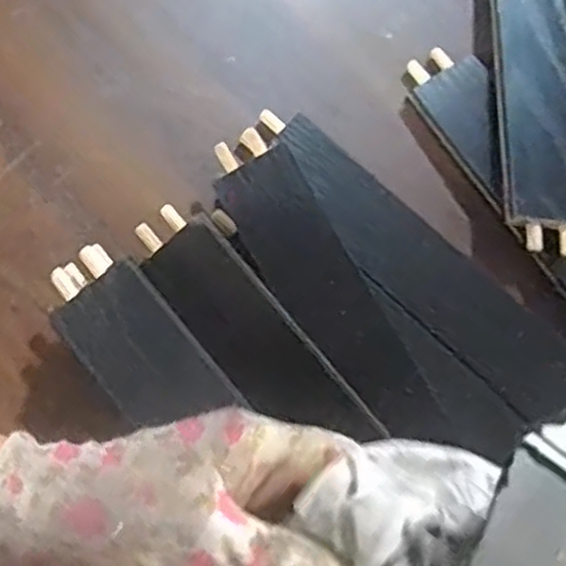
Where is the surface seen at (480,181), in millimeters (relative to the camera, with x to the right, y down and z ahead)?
(126, -68, 513)

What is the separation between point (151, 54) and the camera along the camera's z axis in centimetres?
48.0

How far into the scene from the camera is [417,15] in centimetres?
51.8

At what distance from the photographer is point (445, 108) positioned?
1.678 ft

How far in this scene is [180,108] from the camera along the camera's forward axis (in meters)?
0.481

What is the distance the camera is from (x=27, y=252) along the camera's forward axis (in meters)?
0.450

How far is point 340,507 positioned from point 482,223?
287 millimetres

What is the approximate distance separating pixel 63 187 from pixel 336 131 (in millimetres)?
183

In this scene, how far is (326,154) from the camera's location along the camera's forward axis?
48.0 cm

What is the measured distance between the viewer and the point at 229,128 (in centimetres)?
48.7

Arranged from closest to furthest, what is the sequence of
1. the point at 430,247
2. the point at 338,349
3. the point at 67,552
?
the point at 67,552
the point at 338,349
the point at 430,247

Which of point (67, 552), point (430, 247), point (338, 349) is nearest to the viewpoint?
point (67, 552)

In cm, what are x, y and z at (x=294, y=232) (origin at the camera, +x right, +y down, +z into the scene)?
(0.6, -3.1, 45.6)

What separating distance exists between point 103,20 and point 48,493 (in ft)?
1.087

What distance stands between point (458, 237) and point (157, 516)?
311mm

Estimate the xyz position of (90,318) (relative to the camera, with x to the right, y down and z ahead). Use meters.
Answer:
(-0.104, 0.019, 0.401)

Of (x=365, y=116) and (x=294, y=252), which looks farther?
(x=365, y=116)

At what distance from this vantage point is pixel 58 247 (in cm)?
45.5

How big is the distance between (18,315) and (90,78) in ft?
0.527

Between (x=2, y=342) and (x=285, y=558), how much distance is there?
0.817 feet

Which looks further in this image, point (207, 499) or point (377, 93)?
point (377, 93)

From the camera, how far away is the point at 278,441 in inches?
11.28
